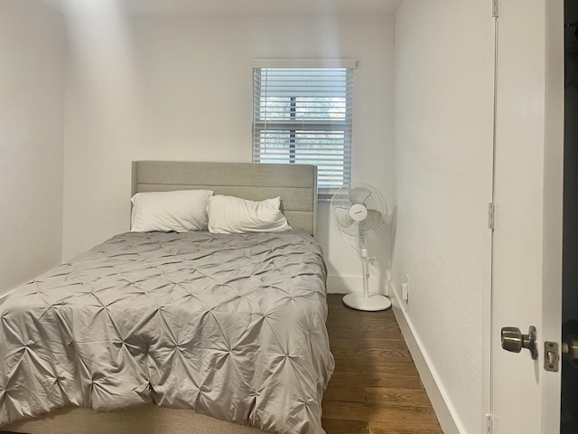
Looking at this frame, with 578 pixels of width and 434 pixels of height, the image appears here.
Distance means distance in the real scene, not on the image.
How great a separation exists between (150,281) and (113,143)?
2402 mm

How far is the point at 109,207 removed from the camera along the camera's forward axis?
13.7ft

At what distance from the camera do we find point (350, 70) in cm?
392

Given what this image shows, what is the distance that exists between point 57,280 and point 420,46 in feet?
8.07

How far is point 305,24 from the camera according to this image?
12.8ft

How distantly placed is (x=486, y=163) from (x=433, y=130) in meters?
0.90

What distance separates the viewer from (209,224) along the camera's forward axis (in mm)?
3613

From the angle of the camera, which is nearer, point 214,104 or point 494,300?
point 494,300

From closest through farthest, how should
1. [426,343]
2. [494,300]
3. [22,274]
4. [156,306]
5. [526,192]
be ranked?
[526,192], [494,300], [156,306], [426,343], [22,274]

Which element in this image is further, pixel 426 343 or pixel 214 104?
pixel 214 104

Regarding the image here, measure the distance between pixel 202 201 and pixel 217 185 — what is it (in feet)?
0.84

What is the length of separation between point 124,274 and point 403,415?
157cm

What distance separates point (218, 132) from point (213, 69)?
57 centimetres

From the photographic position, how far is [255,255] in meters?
2.76

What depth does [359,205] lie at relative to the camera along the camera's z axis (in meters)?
3.51

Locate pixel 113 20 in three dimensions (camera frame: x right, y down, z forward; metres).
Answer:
(-1.59, -1.78, 3.99)

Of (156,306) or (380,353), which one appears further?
(380,353)

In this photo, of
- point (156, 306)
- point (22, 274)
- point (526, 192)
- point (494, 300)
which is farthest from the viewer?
point (22, 274)

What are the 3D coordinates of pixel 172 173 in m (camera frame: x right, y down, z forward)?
(-1.04, -0.39, 3.94)

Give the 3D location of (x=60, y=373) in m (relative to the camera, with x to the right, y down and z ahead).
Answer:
(-0.94, 0.64, 1.81)

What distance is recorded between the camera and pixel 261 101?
4.01m

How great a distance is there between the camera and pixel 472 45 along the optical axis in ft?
5.67

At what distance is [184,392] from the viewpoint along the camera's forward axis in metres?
1.77
